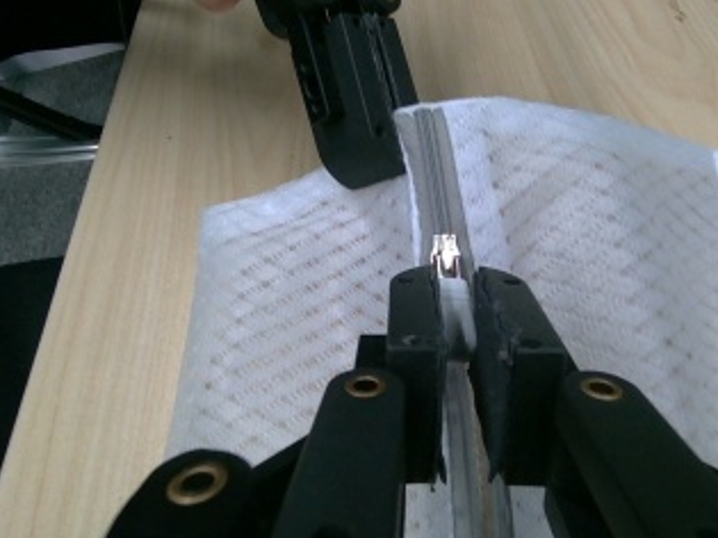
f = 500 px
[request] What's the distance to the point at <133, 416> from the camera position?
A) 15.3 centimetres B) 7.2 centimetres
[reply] A
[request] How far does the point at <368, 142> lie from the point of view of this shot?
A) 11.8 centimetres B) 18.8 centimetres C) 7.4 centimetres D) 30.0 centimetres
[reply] A
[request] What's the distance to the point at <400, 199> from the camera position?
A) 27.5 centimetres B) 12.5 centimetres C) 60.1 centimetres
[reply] B
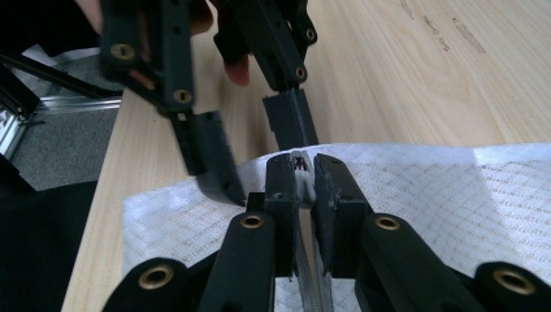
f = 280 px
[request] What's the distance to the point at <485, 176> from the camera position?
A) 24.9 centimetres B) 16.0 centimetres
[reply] B
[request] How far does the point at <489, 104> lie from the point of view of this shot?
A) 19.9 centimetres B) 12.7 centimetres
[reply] A
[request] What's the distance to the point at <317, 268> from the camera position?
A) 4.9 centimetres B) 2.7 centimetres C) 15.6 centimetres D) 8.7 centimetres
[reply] D
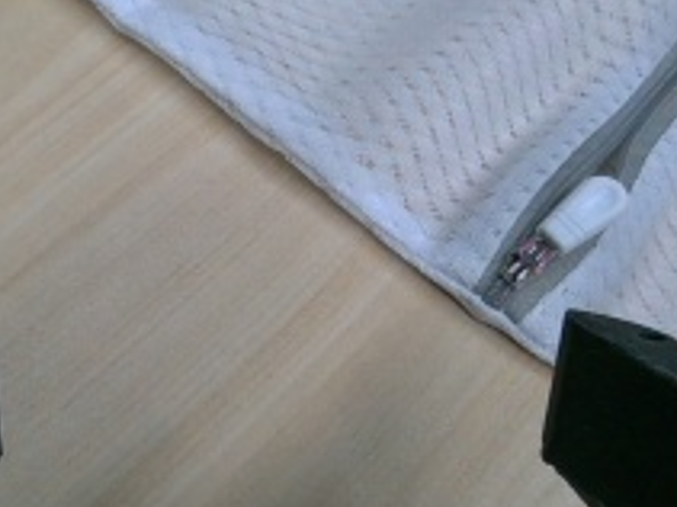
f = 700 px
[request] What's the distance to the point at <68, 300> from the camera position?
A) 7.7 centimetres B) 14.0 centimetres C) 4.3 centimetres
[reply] B
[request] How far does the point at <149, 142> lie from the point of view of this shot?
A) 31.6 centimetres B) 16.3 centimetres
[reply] B
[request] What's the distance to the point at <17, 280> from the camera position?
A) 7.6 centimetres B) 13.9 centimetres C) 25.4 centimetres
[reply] B
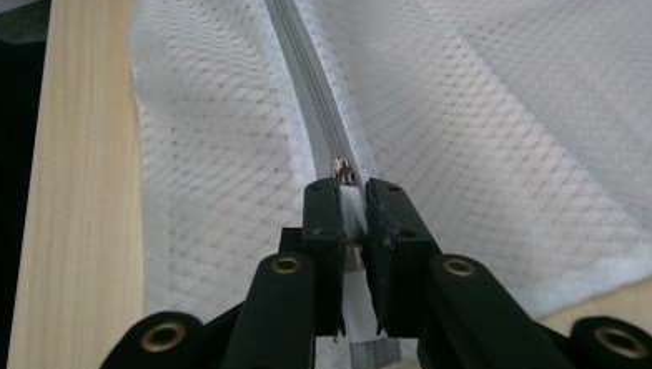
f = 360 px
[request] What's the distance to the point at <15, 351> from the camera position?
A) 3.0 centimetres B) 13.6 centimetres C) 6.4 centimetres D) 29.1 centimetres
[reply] B
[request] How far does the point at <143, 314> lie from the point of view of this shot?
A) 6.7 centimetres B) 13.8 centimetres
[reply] B
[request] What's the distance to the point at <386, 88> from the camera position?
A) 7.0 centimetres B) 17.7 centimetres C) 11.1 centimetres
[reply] B
